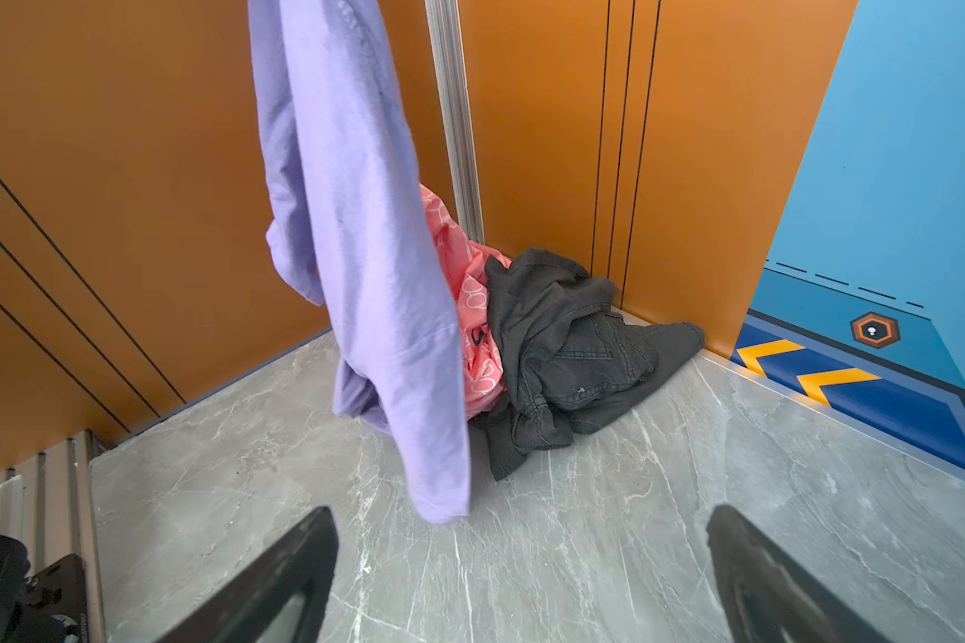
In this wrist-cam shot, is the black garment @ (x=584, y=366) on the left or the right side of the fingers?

Relative to the end effector, the black garment @ (x=584, y=366) falls on the right.

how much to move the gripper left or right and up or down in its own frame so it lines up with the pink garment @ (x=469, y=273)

To center the pink garment @ (x=469, y=273) on the tool axis, the gripper moves 57 millimetres to the left and 76 millimetres down.

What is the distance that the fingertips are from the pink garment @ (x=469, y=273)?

The pink garment @ (x=469, y=273) sits 366 millimetres from the gripper's fingertips.

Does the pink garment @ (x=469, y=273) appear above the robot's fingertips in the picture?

Yes.

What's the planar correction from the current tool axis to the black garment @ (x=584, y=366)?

Aligning the claw with the black garment @ (x=584, y=366) in the end effector's frame takes 85 millimetres to the right and 191 millimetres down.

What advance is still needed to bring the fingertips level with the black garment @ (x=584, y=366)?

The gripper's remaining advance to be level with the black garment @ (x=584, y=366) is 339 millimetres.

